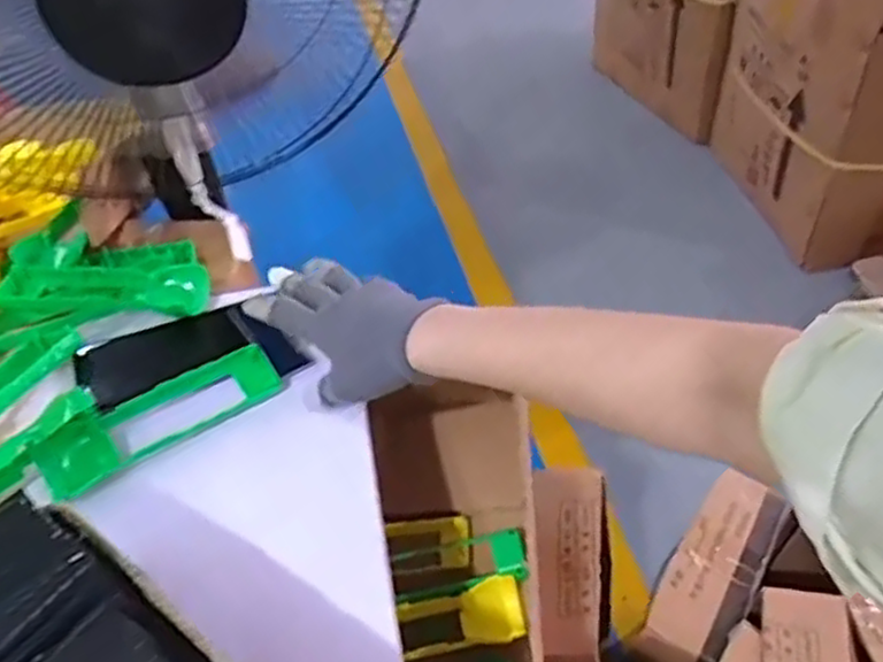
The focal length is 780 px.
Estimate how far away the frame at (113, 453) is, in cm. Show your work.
Edges: (38, 475), (268, 357)
Physical span: about 18.3 cm
Span in pixels = sqrt((268 - 38)^2 + (475 - 357)^2) = 259 px
Distance from the camera = focal length * physical span / span in pixels = 780 * 18.3 / 259 = 55.1 cm
